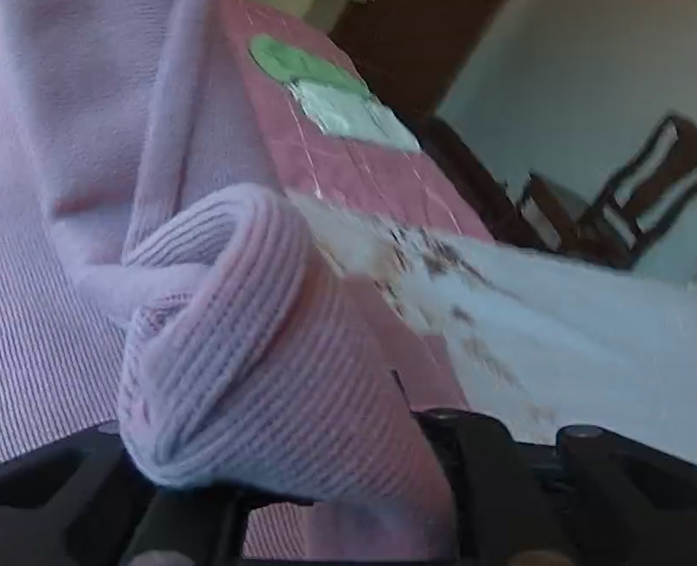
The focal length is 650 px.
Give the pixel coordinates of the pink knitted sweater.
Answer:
[41,198]

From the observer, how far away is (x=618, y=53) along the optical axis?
2.638m

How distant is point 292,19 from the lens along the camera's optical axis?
6.207 feet

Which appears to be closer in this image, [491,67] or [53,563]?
[53,563]

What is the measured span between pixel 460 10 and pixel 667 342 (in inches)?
114.82

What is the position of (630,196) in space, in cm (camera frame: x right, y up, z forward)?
(117.3, 34.7, 249.4)

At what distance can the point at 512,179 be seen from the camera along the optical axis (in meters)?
3.131

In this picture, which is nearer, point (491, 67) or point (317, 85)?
point (317, 85)

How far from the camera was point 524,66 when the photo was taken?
10.252 feet

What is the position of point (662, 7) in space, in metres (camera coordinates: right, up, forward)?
(1.401, 1.202, 2.437)

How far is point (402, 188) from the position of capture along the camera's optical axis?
1260 millimetres

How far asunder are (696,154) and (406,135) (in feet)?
4.742

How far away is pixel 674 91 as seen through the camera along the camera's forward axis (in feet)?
7.821

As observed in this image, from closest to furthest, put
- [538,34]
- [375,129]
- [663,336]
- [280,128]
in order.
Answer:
[663,336] < [280,128] < [375,129] < [538,34]

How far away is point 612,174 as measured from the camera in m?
2.624

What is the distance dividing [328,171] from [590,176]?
6.413 feet

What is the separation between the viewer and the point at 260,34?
5.075 ft

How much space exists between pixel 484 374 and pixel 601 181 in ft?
8.333
